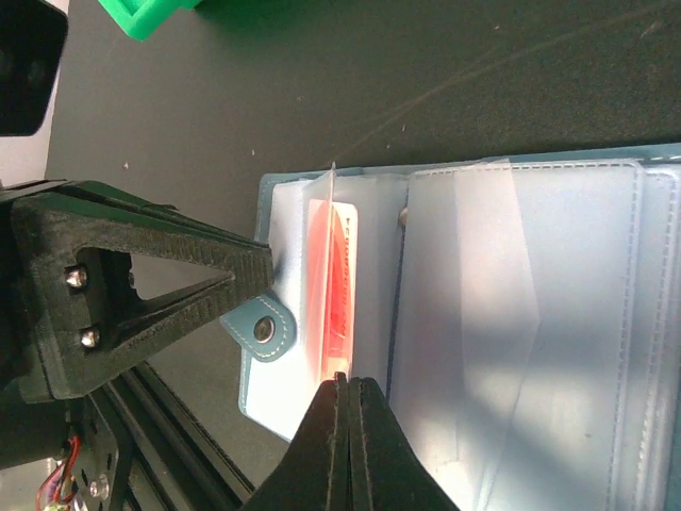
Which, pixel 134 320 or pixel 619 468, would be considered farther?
pixel 134 320

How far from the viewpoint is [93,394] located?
287mm

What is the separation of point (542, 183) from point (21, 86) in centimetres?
15.7

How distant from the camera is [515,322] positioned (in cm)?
9.8

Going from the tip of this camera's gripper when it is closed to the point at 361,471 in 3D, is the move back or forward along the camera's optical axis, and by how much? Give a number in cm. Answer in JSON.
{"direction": "back", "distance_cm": 3.4}

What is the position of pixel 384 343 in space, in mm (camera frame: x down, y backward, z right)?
(25, -123, 14)

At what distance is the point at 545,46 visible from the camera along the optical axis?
106mm

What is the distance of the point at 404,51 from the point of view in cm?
13.6

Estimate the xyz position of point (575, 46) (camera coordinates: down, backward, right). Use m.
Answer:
(-0.052, -0.101, 0.058)

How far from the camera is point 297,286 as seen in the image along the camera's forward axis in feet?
0.499

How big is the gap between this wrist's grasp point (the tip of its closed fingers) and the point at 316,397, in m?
0.016

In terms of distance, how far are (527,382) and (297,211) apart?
0.095m

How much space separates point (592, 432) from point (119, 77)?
0.367m

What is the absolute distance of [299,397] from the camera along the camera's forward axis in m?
0.151

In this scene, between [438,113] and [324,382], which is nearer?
[324,382]

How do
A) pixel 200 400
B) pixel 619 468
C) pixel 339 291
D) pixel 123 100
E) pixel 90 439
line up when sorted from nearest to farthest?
pixel 619 468
pixel 339 291
pixel 200 400
pixel 90 439
pixel 123 100

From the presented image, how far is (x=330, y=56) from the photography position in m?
0.160

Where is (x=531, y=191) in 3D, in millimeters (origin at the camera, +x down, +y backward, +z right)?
(-15, -98, 46)

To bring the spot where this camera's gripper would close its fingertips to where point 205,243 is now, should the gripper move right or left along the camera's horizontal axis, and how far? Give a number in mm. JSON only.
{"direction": "left", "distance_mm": 47}

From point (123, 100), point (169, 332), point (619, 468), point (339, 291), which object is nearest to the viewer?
point (619, 468)

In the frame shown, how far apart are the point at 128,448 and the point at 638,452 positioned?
27.1 centimetres

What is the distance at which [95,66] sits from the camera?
364 mm

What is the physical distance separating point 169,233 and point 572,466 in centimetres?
12.8

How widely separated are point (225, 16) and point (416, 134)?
148 millimetres

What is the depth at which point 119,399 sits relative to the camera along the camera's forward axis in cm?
27.4

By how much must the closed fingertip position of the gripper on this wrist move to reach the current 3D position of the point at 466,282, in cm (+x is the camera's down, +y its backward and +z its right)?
(-2.7, -1.1, 3.1)

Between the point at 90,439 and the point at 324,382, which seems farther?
the point at 90,439
